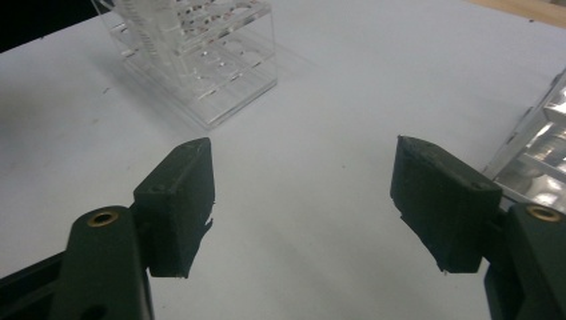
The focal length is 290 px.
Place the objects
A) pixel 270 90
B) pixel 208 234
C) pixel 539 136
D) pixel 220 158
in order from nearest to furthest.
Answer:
pixel 539 136 → pixel 208 234 → pixel 220 158 → pixel 270 90

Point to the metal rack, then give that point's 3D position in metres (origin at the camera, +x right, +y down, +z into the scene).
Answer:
(541, 156), at (0.136, -0.002, 0.151)

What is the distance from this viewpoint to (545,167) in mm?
151

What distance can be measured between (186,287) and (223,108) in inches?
5.64

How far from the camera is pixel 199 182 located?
9.0 centimetres

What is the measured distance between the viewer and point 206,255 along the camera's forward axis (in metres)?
0.176

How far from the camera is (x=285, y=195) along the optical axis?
0.198m

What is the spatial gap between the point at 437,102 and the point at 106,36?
359 mm

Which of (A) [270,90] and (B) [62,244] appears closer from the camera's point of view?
(B) [62,244]

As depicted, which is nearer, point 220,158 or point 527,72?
point 220,158

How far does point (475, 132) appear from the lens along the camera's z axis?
0.220 metres

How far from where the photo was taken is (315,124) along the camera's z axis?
234 mm

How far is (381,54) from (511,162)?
0.165 metres

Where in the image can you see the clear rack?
(206, 54)

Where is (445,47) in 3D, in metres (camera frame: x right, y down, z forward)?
(0.162, -0.113, 0.286)

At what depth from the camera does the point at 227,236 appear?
0.183 m

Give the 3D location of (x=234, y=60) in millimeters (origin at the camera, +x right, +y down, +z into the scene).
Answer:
(-40, -83, 240)

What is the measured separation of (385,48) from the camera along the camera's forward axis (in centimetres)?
29.0

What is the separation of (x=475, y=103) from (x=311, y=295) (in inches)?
8.07
